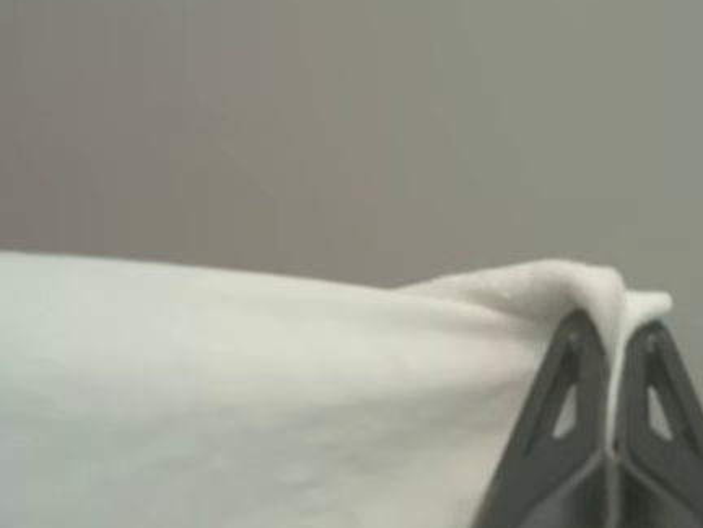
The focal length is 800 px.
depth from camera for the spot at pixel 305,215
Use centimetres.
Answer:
About 30.9 cm.
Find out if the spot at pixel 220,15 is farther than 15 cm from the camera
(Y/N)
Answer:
Y
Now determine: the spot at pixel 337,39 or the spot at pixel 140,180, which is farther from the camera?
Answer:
The spot at pixel 140,180, by depth.
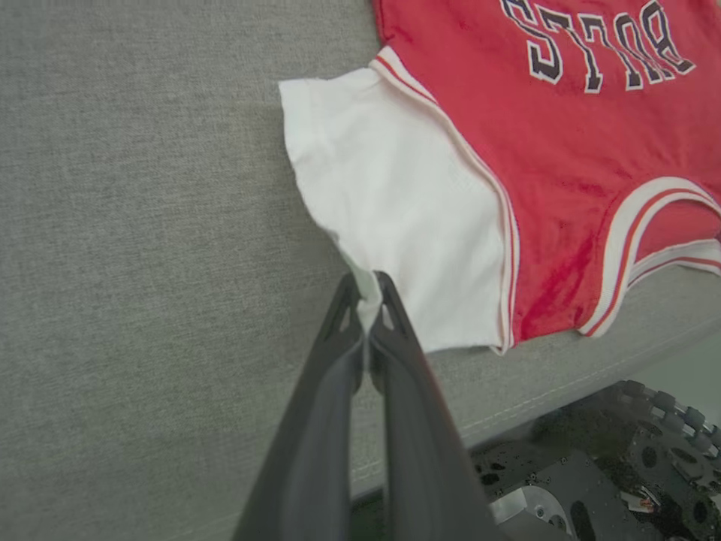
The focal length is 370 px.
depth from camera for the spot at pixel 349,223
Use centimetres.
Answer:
About 15.5 cm.
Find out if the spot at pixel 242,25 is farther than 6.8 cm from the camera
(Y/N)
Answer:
Y
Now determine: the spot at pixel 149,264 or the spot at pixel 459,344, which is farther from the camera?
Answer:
The spot at pixel 459,344, by depth.
